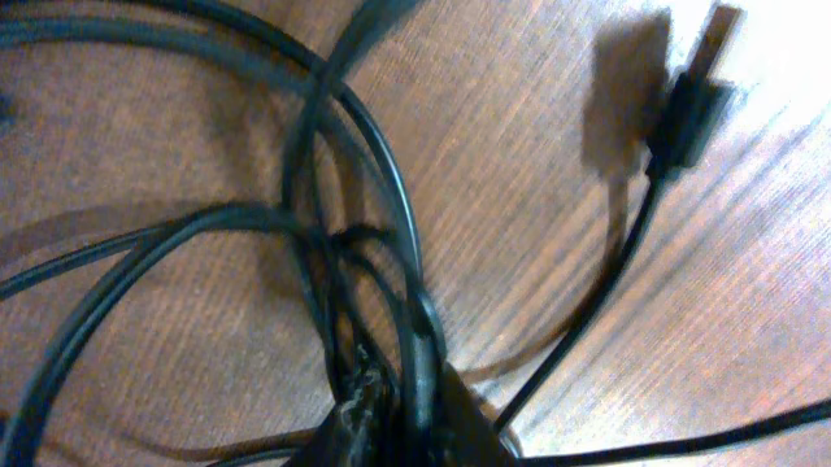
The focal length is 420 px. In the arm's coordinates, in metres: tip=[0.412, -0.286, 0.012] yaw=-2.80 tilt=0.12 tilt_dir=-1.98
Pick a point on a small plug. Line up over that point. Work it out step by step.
Small plug: at (696, 103)
Where the gripper would land: (409, 351)
Offset right in the image ≈ 0.057 m
Offset up in the image ≈ 0.060 m
Image right, in the arm's axes = (cos(yaw), sin(yaw)) = (cos(-2.80), sin(-2.80)) = (-0.942, -0.335)
Image up, in the arm's axes = (-sin(yaw), cos(yaw)) = (0.335, -0.942)
Move = offset right * image right + offset up * image up = 0.057 * (-0.942, -0.335) + 0.060 * (0.335, -0.942) = (-0.034, -0.076) m
Target = tip + move = (0.412, -0.286) + (-0.034, -0.076) = (0.378, -0.362) m
Distance to move = sqrt((-0.034)^2 + (-0.076)^2) = 0.083 m
Lined up already (within 0.02 m)? 0.083 >= 0.02, so no
